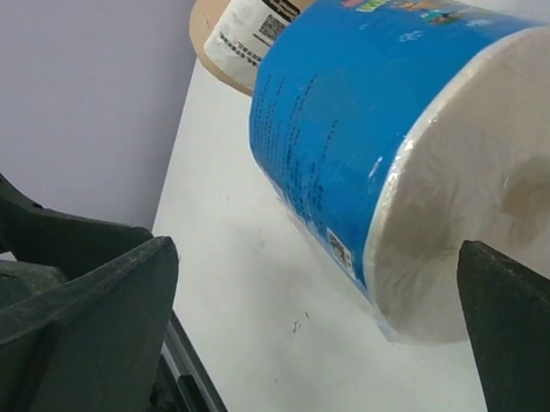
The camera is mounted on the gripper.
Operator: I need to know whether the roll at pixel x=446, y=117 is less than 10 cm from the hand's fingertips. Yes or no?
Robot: yes
